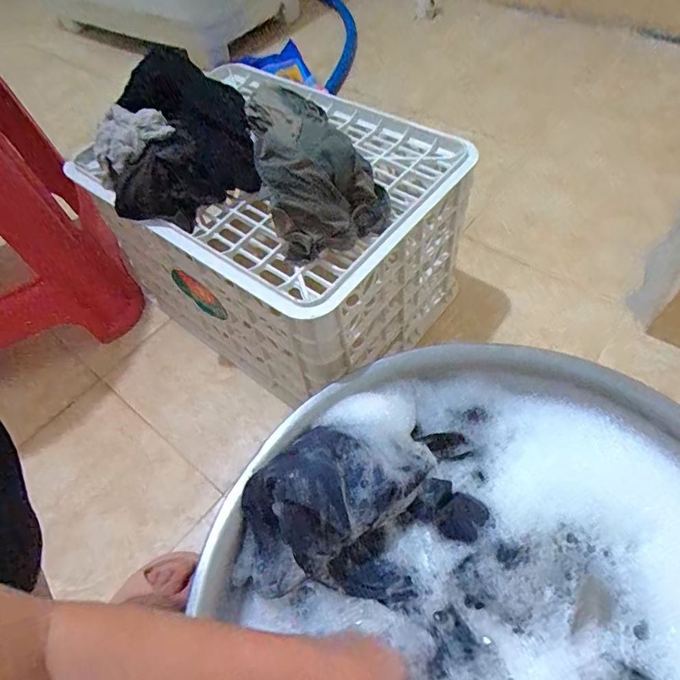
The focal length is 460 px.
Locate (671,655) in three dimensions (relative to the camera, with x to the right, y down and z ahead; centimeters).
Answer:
(27.8, 26.5, 38.2)

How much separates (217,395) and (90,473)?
0.682 feet

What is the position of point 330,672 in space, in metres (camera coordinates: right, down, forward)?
(-0.006, 0.231, 0.315)

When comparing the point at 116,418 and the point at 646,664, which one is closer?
the point at 646,664

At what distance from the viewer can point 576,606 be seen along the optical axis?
41.7 cm

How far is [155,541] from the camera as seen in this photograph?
0.599m

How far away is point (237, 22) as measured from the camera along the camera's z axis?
113.1cm

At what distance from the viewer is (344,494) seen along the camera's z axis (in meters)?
0.411

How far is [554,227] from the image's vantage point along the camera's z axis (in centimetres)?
82.5

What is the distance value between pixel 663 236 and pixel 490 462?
1.968 feet

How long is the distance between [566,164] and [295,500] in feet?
2.777

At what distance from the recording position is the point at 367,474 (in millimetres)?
422

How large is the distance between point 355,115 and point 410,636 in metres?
0.630

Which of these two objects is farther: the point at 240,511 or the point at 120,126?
the point at 120,126

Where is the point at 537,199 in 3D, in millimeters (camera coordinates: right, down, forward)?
(367, -261, 848)

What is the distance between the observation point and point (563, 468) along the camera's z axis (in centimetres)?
47.8

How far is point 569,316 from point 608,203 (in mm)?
281

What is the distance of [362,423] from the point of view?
485mm

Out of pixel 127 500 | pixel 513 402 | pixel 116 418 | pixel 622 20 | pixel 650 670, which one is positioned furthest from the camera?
pixel 622 20

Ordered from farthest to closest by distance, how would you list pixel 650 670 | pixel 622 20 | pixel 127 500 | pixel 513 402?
pixel 622 20, pixel 127 500, pixel 513 402, pixel 650 670

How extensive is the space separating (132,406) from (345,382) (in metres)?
0.394

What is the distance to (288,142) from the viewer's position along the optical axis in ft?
1.475

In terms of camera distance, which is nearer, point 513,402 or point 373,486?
point 373,486
